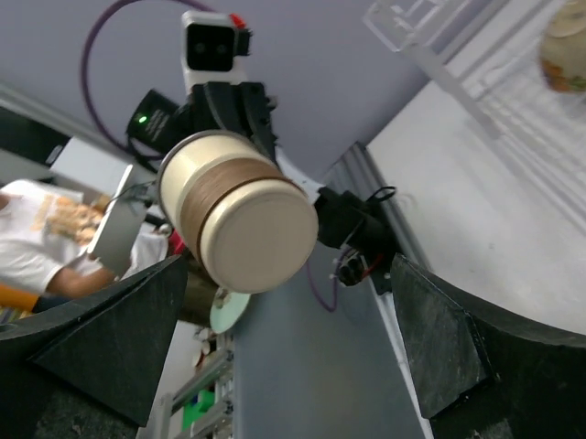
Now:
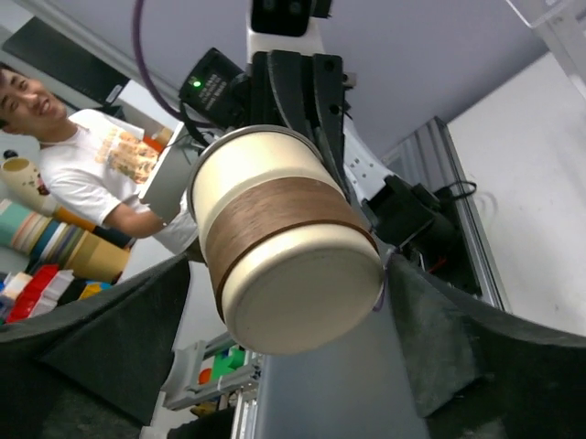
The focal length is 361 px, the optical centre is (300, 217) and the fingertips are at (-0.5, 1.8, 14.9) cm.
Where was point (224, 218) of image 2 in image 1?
[194, 191]
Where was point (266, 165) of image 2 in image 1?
[219, 153]
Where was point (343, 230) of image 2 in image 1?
[282, 182]
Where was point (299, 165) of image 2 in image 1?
[243, 151]
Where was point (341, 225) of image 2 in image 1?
[280, 180]
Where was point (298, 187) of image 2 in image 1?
[244, 162]
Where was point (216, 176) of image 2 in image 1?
[180, 169]
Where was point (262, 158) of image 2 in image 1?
[215, 150]
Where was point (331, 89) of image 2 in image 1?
[258, 107]
